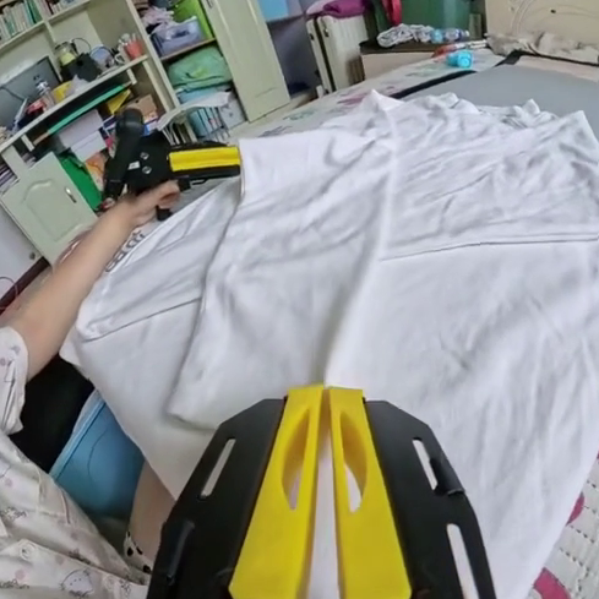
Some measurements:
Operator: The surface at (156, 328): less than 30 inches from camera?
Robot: Yes.
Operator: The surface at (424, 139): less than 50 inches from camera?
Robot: Yes.
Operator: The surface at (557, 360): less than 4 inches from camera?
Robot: No.
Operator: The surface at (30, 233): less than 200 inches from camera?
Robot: Yes.
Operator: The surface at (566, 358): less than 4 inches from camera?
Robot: No.
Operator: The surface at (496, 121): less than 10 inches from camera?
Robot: No.
